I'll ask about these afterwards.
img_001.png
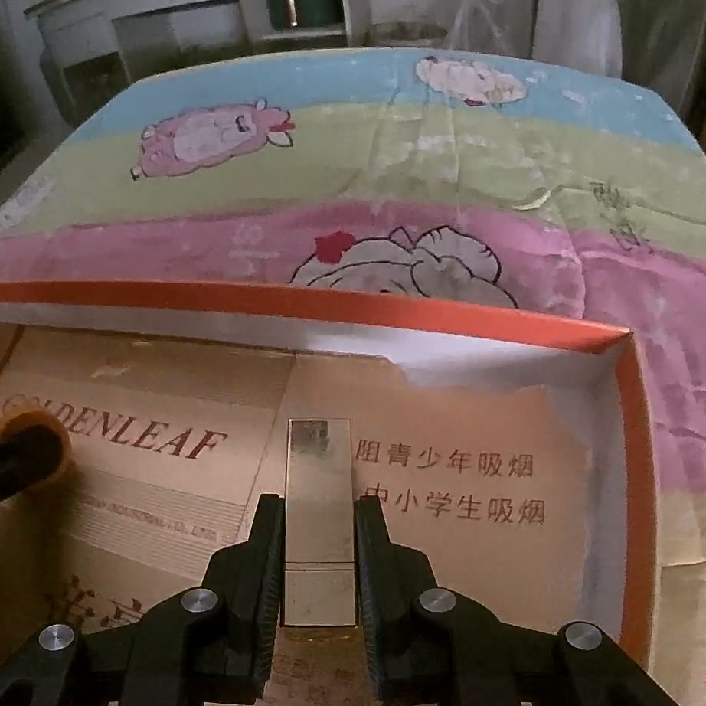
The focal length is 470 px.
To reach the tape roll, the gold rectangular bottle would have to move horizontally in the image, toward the left.
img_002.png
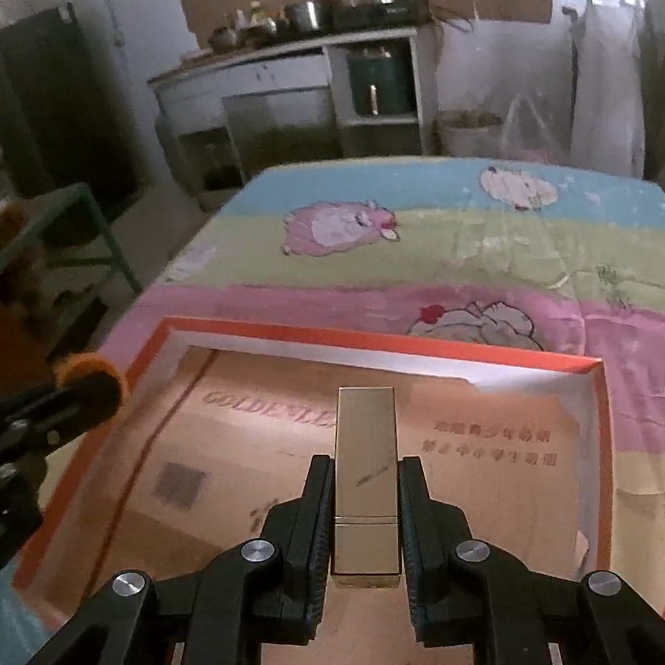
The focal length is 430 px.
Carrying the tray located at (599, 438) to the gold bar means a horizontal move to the left in the frame.
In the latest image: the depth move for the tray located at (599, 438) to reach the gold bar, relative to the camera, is closer
